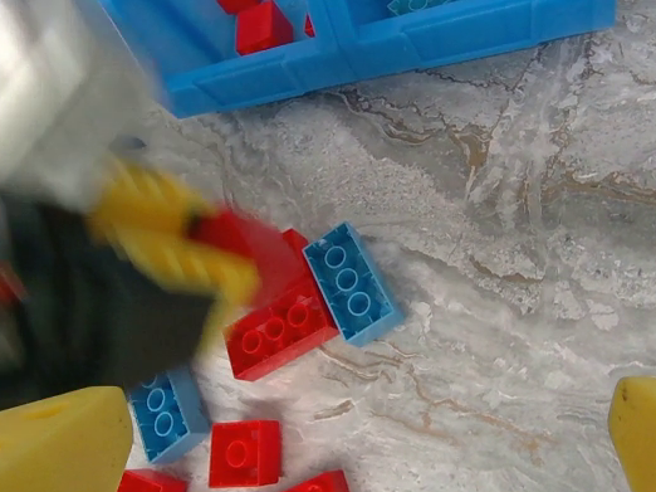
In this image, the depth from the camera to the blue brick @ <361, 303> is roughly 10.6 inches.
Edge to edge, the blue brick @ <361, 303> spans 1.3 inches.
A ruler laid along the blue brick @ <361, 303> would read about 2.6 inches.
